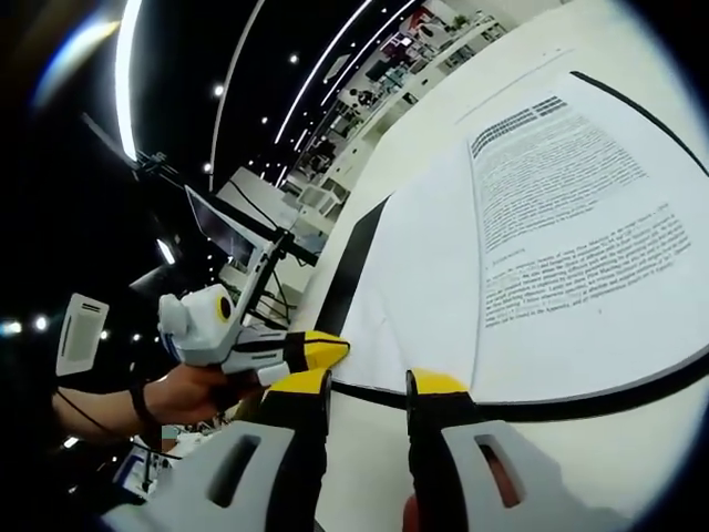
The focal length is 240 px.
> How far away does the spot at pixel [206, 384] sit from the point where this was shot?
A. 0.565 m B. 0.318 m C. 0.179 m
C
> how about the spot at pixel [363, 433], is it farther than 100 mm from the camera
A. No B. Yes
B
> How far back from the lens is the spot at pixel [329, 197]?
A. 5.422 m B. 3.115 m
B
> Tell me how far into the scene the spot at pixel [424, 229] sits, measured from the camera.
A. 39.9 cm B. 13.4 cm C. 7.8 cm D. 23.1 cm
D
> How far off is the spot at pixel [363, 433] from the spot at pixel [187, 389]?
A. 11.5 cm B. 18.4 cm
B
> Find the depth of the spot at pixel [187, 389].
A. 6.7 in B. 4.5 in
A
